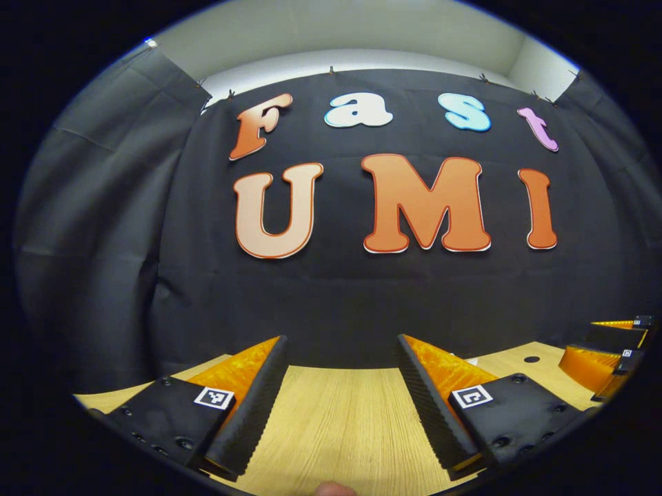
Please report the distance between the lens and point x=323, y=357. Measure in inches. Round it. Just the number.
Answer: 24
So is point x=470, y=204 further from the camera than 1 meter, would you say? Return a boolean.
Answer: false
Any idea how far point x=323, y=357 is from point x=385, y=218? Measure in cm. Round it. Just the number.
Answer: 51
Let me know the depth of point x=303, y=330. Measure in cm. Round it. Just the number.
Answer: 62
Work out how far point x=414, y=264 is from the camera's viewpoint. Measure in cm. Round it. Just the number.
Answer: 58
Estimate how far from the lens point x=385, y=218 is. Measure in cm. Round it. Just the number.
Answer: 60
